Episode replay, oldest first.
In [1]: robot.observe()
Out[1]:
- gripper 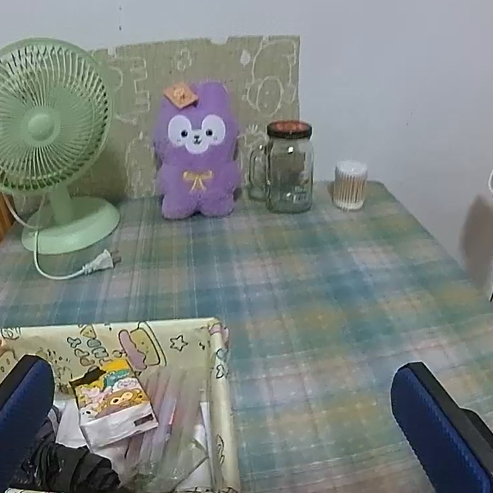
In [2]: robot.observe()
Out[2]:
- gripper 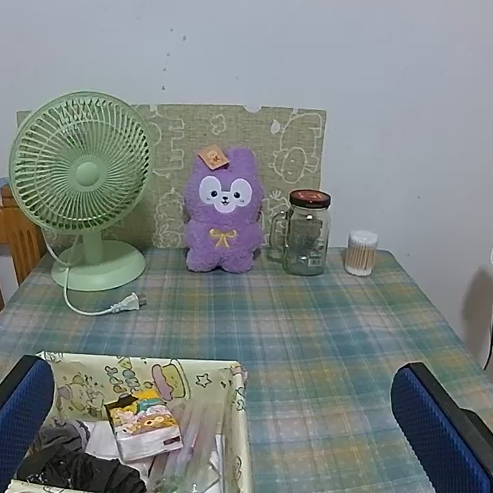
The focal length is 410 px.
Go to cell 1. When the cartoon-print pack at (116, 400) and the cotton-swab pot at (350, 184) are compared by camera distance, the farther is the cotton-swab pot.
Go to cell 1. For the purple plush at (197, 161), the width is 13.2 centimeters.
